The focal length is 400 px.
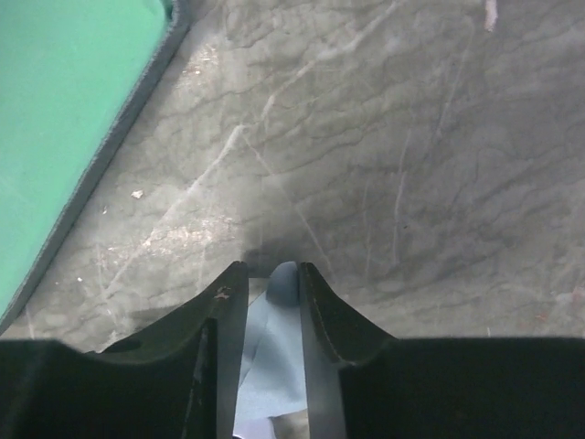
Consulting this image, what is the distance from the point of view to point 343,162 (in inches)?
5.37

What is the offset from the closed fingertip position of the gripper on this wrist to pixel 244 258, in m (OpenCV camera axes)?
(-0.010, -0.003, 0.003)

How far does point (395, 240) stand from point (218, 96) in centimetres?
8.0

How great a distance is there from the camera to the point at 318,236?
147 millimetres

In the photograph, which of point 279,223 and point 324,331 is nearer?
point 324,331

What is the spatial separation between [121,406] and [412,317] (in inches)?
5.19

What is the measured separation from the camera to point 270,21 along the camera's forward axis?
121mm

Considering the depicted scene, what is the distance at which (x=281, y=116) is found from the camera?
5.18 inches

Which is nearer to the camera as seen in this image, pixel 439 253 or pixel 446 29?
pixel 446 29

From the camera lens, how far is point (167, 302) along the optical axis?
16.2cm

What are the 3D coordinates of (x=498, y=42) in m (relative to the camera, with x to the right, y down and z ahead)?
(0.062, -0.053, 0.120)

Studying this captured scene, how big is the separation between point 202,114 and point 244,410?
11.7 cm

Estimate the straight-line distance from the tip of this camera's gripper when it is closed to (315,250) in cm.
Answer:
1.8

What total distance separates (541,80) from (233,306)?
0.116 meters

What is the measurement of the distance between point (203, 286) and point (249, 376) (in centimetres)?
3.9

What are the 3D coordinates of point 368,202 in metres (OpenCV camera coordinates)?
(0.027, -0.006, 0.141)

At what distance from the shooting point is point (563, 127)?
5.04 inches

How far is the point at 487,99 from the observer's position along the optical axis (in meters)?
0.126

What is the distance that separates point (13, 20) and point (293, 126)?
9.4 centimetres

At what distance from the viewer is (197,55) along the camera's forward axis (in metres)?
0.126

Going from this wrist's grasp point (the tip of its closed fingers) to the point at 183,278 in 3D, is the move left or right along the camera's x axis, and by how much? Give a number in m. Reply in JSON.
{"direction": "left", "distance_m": 0.035}

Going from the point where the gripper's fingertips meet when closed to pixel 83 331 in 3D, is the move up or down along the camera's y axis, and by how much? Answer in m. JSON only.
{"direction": "down", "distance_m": 0.031}

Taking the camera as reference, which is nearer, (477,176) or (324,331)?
(324,331)

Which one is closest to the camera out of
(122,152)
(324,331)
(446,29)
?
(324,331)

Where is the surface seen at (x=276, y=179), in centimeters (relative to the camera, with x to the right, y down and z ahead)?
(-0.6, -1.4, 14.0)

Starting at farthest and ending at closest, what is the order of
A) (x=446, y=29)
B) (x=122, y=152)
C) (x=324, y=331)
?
(x=122, y=152)
(x=446, y=29)
(x=324, y=331)

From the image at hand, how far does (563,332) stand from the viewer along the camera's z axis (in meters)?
0.157
